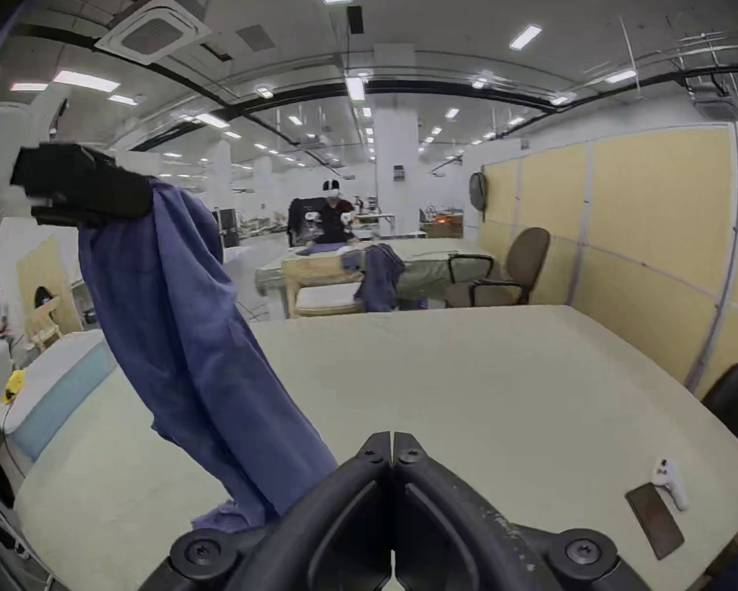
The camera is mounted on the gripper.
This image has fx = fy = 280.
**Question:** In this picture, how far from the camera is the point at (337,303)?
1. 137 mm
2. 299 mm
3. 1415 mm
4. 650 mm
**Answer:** 3.

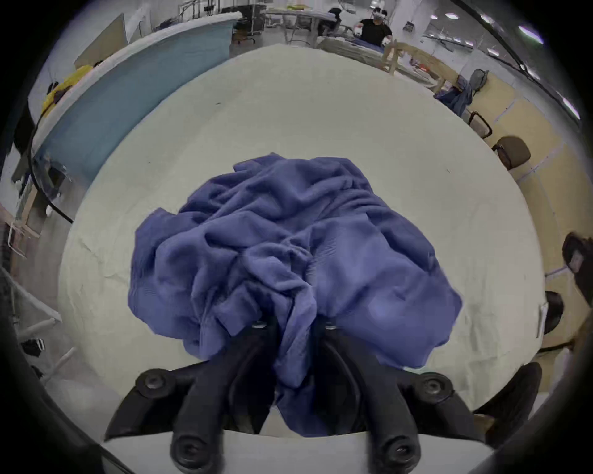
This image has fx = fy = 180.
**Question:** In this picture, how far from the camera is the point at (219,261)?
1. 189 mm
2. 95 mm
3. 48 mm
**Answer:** 2.

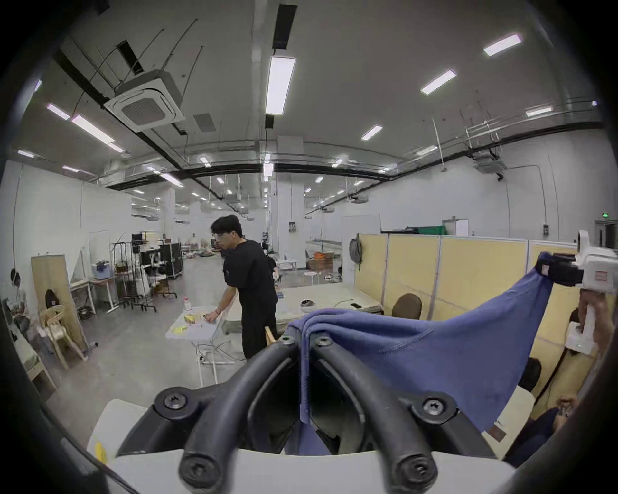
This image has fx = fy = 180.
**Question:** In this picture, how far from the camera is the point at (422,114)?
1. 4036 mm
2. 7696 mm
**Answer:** 1.

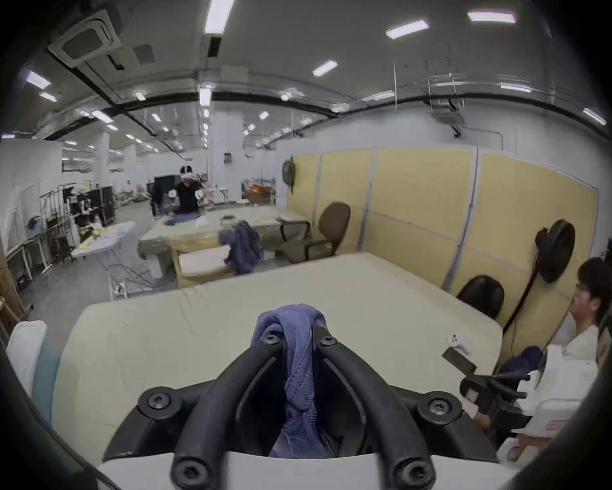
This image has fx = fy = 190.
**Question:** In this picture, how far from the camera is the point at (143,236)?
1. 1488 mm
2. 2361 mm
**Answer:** 1.

